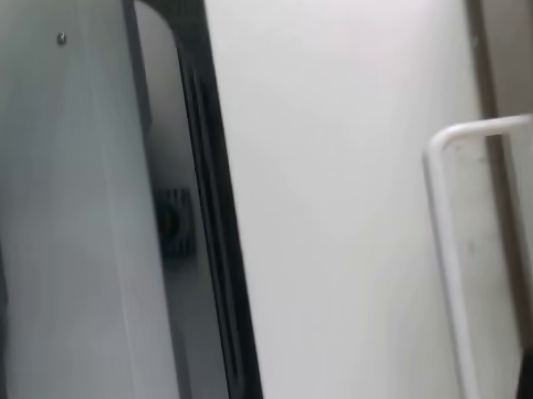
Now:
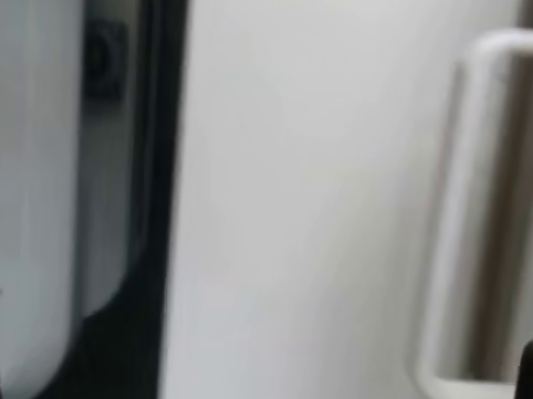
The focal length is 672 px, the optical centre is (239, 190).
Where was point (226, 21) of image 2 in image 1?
[275, 165]
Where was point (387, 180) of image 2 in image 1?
[430, 262]
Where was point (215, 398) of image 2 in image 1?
out of view
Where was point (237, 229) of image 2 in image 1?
[316, 325]
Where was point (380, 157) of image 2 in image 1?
[419, 244]
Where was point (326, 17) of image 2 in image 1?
[350, 146]
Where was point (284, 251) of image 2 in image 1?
[359, 337]
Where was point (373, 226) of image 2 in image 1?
[428, 302]
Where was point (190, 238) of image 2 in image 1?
[280, 340]
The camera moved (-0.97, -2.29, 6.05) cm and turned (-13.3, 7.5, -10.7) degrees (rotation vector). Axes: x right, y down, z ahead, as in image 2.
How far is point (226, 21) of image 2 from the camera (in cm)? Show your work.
Same point in image 1: (275, 165)
Lens distortion: small
Corrected for the turn = (275, 165) rotated by (13.3, -7.5, 10.7) degrees = (206, 4)
Parallax in x = 206 − 226 = -20 px
Pixels from centre = 206 − 239 = -33 px
Depth = (focal length × move right − pixels from centre × move ahead) / parallax = (672 × (-0.97) − (-33) × 6.05) / (-20) = (-651.84 − (-199.65)) / (-20) = -452.19 / (-20) = 22.6 cm
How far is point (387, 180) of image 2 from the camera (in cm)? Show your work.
Same point in image 1: (430, 262)
Lens distortion: small
Corrected for the turn = (430, 262) rotated by (13.3, -7.5, 10.7) degrees = (336, 131)
Parallax in x = 336 − 387 = -51 px
Pixels from centre = 336 − 239 = 97 px
Depth = (focal length × move right − pixels from centre × move ahead) / parallax = (672 × (-0.97) − 97 × 6.05) / (-51) = (-651.84 − 586.85) / (-51) = -1238.69 / (-51) = 24.3 cm
